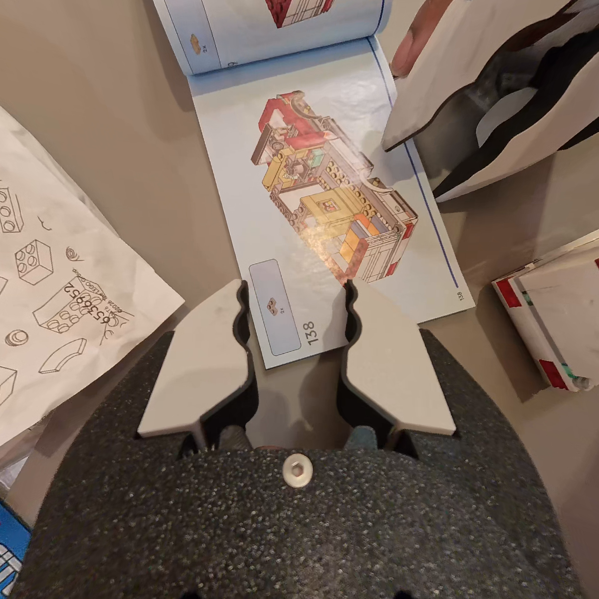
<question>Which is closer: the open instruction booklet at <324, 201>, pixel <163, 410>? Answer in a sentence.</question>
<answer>Between the open instruction booklet at <324, 201> and pixel <163, 410>, the one that comes first in depth is pixel <163, 410>.</answer>
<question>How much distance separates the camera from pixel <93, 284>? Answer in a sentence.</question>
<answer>Relative to the camera, pixel <93, 284> sits at a depth of 0.118 meters.</answer>
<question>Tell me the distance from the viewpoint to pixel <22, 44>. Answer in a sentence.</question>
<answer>The depth at pixel <22, 44> is 0.160 meters.</answer>
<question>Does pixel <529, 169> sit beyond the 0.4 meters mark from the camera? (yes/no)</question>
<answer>no</answer>
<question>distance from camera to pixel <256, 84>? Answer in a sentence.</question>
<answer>Pixel <256, 84> appears at a camera distance of 0.160 meters.</answer>
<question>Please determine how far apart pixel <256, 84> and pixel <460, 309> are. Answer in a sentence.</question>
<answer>The straight-line distance between pixel <256, 84> and pixel <460, 309> is 0.189 meters.</answer>
